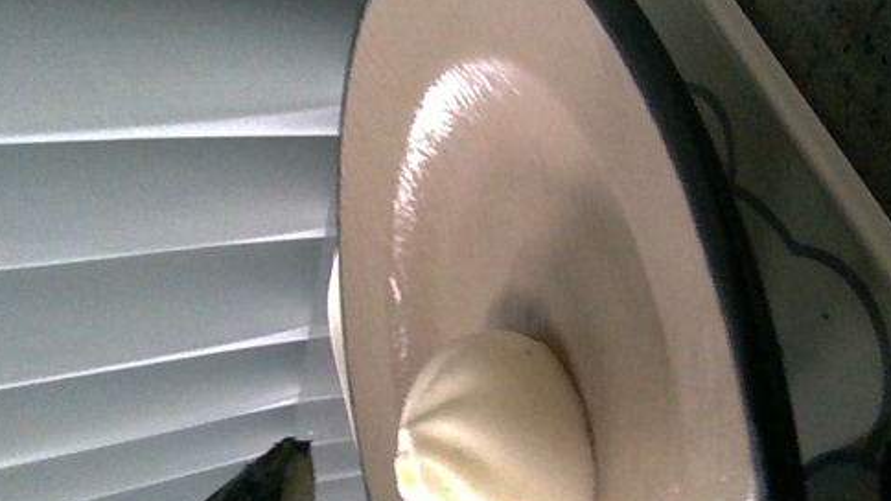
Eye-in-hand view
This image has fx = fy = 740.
Input: What's the approach distance from the fingertips to the plate at column 532, row 186? Roughly is fine. Tell me briefly.
Output: About 3 inches along the axis.
